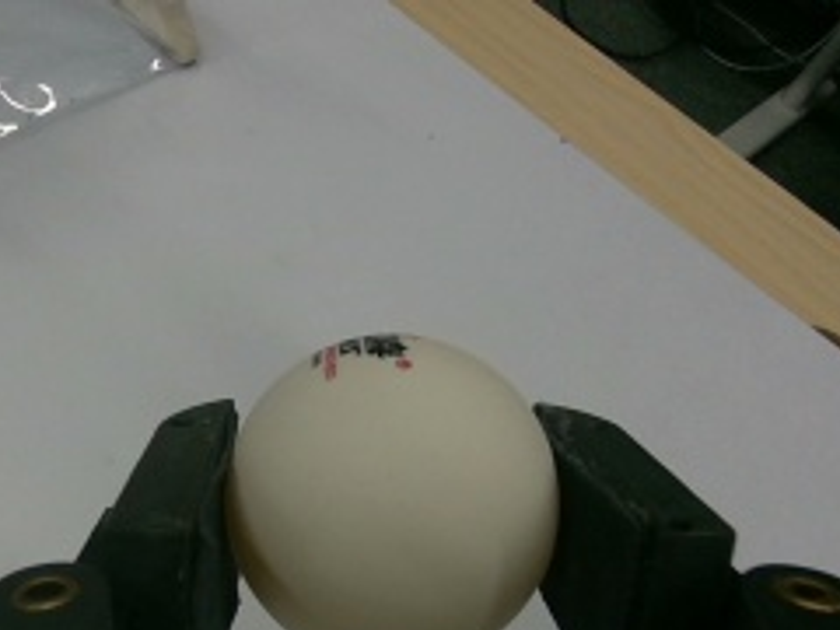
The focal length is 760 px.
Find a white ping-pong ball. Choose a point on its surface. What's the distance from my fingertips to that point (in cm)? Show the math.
Where the fingertips would meet: pixel (380, 463), depth: about 11.2 cm
White ping-pong ball: pixel (390, 495), depth: about 7.7 cm
Forward = object depth - fingertip depth = 7.7 - 11.2 = -3.5 cm
Right of the fingertips: about -0.2 cm
Down from the fingertips: about 0.1 cm
Distance = sqrt(forward^2 + right^2 + down^2) = sqrt((-3.5)^2 + (-0.2)^2 + 0.1^2) = 3.5 cm
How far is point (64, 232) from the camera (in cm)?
26.2
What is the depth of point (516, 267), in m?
0.285
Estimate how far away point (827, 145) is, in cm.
136.4
